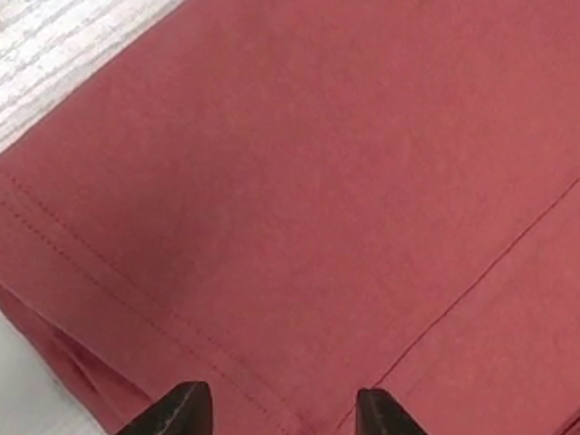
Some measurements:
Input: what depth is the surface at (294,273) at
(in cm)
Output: Looks like 23.8 centimeters.
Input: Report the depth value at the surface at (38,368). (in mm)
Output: Roughly 223 millimeters.
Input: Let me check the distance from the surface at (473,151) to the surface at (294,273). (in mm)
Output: Straight line: 70 millimeters.
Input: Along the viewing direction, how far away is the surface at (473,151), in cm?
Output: Roughly 25.1 centimeters from the viewpoint.
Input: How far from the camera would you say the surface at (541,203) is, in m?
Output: The camera is 0.259 meters from the surface at (541,203).
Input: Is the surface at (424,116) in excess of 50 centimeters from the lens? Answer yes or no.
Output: no
